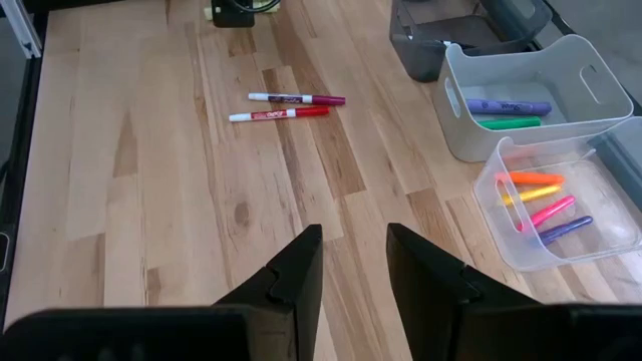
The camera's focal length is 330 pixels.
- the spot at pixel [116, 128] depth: 17 inches
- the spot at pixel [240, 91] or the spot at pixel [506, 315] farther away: the spot at pixel [240, 91]
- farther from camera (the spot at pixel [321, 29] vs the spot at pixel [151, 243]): the spot at pixel [321, 29]
